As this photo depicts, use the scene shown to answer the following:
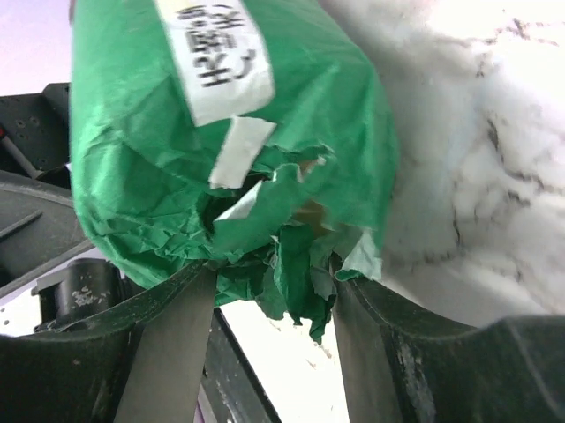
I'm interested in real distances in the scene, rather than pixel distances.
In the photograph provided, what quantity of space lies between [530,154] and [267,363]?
0.23 metres

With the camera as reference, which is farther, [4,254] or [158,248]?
[4,254]

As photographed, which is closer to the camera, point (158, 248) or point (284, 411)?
point (158, 248)

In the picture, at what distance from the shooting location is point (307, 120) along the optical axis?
0.09 metres

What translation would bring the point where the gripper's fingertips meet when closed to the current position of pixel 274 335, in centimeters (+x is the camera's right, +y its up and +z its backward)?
(-0.2, -7.0, -10.5)

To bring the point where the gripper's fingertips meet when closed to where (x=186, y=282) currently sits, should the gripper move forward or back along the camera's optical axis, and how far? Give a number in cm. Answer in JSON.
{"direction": "back", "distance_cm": 4.3}

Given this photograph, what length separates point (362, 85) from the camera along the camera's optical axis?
3.76 inches

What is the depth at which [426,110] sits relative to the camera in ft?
0.42

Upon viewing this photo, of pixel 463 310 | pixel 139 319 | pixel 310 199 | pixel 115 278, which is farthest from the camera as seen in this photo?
pixel 115 278

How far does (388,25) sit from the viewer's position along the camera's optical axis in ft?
0.45

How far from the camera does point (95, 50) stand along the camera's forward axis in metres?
0.10

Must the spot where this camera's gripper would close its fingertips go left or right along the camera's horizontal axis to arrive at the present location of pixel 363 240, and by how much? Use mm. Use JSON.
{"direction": "right", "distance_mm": 33}

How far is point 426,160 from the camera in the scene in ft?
0.43

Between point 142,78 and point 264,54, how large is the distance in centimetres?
3.1

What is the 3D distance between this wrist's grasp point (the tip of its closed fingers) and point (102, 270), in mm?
321

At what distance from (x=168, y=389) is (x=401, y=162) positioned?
11.4 cm

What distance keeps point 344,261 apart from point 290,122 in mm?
57

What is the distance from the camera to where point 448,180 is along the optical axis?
12.3 cm

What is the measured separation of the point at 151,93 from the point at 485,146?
10.1 centimetres

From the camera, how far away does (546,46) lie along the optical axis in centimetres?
9.4

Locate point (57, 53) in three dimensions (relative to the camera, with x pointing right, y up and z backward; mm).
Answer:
(-332, 234, -500)

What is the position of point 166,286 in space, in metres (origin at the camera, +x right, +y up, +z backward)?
(-0.035, -0.022, -0.102)

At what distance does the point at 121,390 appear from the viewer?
63 mm

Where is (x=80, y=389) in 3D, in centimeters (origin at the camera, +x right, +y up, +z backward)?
(-3.3, -2.8, -5.5)

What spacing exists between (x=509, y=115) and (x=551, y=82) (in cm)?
1.3

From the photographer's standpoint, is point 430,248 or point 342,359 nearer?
point 342,359

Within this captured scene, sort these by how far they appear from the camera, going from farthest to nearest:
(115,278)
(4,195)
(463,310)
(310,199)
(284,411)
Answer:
(115,278), (284,411), (4,195), (463,310), (310,199)
